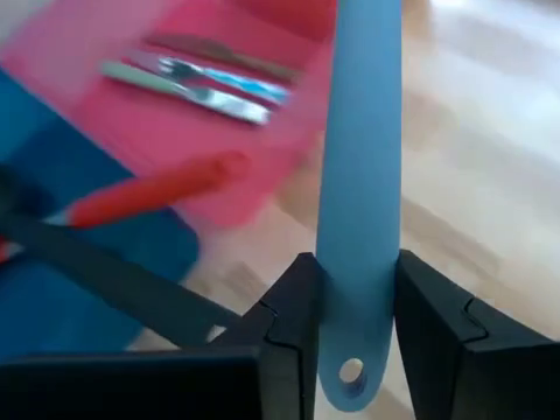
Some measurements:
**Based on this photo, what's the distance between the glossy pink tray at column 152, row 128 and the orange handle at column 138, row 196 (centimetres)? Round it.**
15 centimeters

